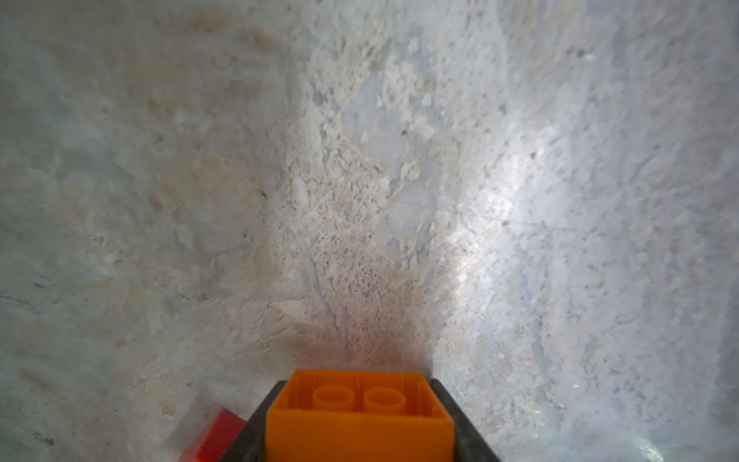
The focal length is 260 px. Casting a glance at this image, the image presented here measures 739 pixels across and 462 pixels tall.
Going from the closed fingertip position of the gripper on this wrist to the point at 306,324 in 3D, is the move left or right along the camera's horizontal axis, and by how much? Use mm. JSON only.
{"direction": "left", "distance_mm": 18}

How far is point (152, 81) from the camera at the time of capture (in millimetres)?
63

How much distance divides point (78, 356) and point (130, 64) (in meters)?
0.106

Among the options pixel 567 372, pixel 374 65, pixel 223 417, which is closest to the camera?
pixel 374 65

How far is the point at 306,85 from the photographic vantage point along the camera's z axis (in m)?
0.061

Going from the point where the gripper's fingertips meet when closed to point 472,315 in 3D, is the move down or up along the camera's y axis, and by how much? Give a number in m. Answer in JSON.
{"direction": "up", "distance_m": 0.029}

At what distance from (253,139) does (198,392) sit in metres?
0.096

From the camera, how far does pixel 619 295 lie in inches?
2.95

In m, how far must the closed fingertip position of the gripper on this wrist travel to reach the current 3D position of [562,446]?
0.080

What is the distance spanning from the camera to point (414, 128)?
6.3 centimetres

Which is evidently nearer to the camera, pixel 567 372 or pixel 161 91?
pixel 161 91

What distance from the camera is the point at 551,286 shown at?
0.075 metres

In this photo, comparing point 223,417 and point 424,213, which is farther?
point 223,417

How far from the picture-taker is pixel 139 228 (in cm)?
7.9

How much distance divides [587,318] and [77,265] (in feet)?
0.538

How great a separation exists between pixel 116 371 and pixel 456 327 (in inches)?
5.13

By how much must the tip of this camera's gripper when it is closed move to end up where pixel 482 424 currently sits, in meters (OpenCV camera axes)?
(0.046, 0.013, 0.001)

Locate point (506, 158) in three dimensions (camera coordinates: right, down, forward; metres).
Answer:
(0.036, -0.019, 0.064)

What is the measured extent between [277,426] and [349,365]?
0.033 metres

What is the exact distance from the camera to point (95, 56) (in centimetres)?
6.2

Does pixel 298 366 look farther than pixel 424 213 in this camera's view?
Yes

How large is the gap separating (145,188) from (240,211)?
28 millimetres

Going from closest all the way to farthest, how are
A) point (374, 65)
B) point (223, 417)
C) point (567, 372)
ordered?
point (374, 65)
point (567, 372)
point (223, 417)

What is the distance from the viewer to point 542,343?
0.082 metres

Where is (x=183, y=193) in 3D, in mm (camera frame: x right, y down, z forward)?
(-50, -13, 74)

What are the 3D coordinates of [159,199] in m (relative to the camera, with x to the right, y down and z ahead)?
(-0.058, -0.011, 0.075)

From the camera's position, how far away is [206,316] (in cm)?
8.9
